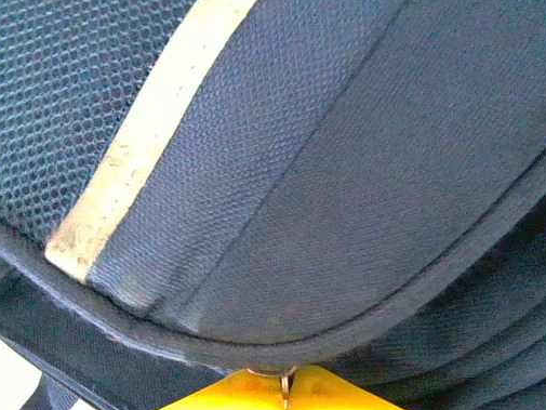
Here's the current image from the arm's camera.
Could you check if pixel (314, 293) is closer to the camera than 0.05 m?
no
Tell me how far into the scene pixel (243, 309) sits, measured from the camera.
Maybe 0.078 m.
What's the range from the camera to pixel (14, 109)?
About 0.078 m from the camera.
